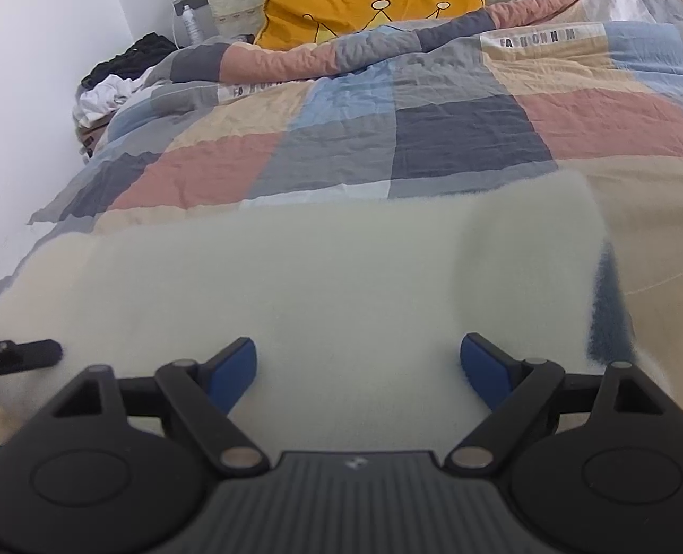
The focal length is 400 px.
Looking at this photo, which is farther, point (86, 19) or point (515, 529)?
point (86, 19)

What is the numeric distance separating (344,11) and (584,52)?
61.8 cm

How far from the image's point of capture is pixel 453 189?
342mm

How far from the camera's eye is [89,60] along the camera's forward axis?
1120 millimetres

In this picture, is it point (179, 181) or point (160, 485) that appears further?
point (179, 181)

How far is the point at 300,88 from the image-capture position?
693 millimetres

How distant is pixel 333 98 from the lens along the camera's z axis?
0.622m

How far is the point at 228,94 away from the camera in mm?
741

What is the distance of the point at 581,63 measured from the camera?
0.509 metres

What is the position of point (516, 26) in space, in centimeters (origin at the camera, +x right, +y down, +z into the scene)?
(34.2, -49.0, 60.4)

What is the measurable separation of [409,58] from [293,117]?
0.255 metres

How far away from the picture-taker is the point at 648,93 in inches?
15.81

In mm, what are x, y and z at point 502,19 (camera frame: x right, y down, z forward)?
(319, -514, 616)

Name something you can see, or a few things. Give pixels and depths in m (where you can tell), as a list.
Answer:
- quilt (458, 133): 0.419 m
- cream garment (326, 283)

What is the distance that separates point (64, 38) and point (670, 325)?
1727 mm

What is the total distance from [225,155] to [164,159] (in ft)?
0.478

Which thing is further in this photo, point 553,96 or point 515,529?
point 553,96

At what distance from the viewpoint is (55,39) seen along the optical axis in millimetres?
944
